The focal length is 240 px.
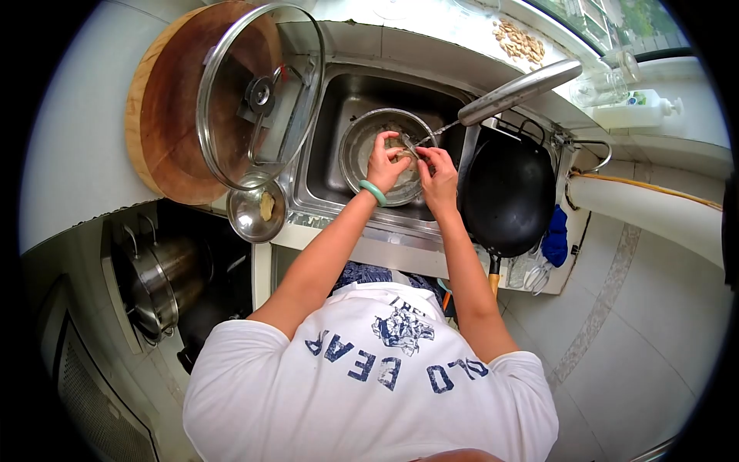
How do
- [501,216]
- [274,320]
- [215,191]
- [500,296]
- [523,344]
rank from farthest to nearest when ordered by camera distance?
[500,296] → [523,344] → [501,216] → [215,191] → [274,320]

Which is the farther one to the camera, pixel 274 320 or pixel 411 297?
pixel 411 297

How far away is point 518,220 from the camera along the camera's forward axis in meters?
0.620

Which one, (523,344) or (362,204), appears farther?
(523,344)

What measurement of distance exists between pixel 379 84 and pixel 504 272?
662 millimetres

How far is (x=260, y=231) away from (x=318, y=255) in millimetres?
218

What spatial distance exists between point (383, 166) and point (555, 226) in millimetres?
541

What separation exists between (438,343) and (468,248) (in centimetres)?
20.6

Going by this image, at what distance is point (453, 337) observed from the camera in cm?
27.7

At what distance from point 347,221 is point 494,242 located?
42.2 cm

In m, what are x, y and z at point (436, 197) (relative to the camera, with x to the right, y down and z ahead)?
(0.103, -0.062, 0.426)

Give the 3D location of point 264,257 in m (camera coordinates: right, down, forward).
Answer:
(-0.328, 0.075, 0.610)

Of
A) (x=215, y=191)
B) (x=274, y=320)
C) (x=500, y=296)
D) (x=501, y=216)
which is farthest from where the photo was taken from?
(x=500, y=296)

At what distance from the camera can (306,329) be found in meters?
0.245

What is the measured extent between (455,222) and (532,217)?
0.362m

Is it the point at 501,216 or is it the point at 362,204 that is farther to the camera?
the point at 501,216

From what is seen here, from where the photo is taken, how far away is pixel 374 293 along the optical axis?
37.5 centimetres

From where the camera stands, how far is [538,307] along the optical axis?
747 mm

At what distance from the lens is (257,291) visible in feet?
2.074

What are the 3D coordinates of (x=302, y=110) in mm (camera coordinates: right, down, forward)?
(-191, -292, 499)

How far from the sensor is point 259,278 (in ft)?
2.063

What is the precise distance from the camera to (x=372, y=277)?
18.72 inches

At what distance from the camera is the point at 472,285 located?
1.327 ft
